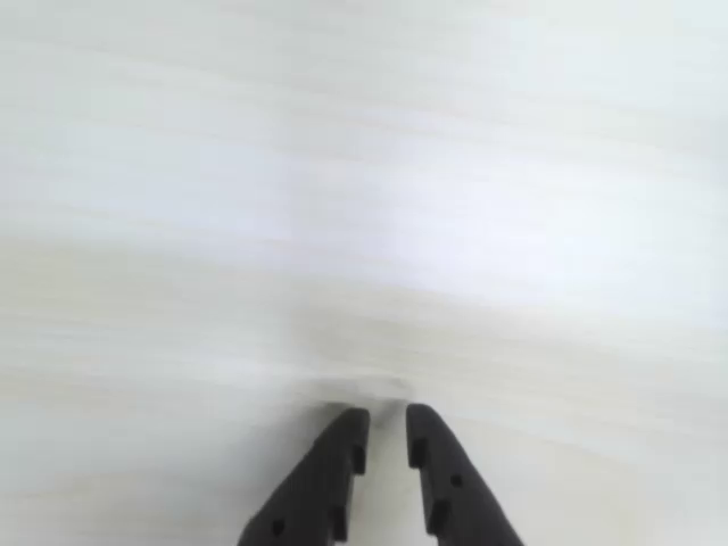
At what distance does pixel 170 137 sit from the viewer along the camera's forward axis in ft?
0.389

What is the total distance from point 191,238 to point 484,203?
0.090 m

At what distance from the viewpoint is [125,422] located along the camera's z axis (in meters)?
0.120

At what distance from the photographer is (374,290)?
0.121 metres

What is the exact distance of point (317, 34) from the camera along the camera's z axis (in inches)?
4.67

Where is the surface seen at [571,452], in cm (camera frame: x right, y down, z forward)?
(7.5, 4.8, 12.4)

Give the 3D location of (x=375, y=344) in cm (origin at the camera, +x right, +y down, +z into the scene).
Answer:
(1.4, 1.4, 12.2)

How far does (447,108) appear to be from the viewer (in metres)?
0.120

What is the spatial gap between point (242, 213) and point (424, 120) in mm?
62

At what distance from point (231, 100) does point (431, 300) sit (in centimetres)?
8.6

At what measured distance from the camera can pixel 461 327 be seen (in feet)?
0.401

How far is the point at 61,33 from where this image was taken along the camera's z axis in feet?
0.383

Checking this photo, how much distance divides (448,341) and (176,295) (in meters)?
0.084

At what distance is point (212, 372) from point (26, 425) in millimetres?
58

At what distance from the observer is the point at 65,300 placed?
11.9 centimetres

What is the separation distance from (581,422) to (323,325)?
0.086 m

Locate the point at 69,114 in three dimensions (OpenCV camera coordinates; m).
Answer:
(-0.078, -0.055, 0.118)

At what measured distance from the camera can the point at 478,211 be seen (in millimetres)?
121
